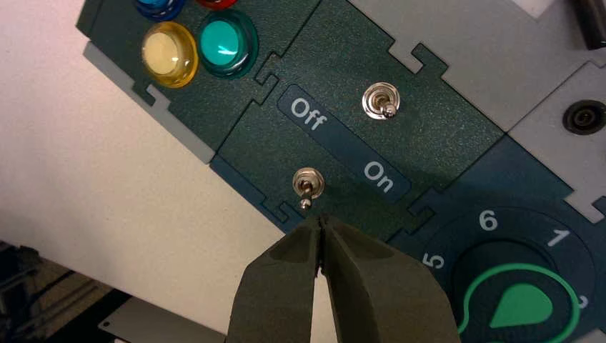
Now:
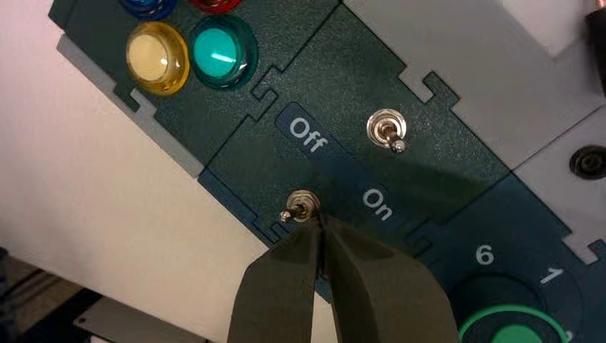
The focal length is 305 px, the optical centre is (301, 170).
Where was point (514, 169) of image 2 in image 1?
[509, 131]
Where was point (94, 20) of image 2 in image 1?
[114, 26]
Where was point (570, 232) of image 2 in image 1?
[572, 191]
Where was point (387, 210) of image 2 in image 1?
[388, 181]
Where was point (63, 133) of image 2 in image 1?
[89, 142]
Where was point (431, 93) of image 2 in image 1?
[421, 64]
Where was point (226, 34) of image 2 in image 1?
[229, 25]
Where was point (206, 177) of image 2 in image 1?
[217, 162]
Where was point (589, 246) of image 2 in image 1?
[593, 204]
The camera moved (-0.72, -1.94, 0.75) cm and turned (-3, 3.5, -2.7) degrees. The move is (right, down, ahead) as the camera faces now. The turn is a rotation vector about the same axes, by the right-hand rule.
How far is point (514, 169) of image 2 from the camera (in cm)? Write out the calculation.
Same point in image 1: (509, 131)
Lens distortion: small
Without the rotation = (509, 131) rotated by (3, -3.5, 2.7) degrees = (486, 126)
Parallax in y = 126 - 169 = -43 px
Pixels from centre = 126 - 170 = -44 px
Depth = (focal length * move down - pixels from centre * move ahead) / parallax = (305 * (-1.94) - (-44) * 0.75) / (-43) = (-591.7 - (-33)) / (-43) = -558.7 / (-43) = 13.0 cm
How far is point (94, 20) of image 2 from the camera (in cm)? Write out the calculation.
Same point in image 1: (114, 26)
Lens distortion: small
Without the rotation = (114, 26) rotated by (3, -3.5, 2.7) degrees = (90, -10)
Parallax in y = -10 - 20 = -30 px
Pixels from centre = -10 - 170 = -180 px
Depth = (focal length * move down - pixels from centre * move ahead) / parallax = (305 * (-1.94) - (-180) * 0.75) / (-30) = (-591.7 - (-135)) / (-30) = -456.7 / (-30) = 15.2 cm
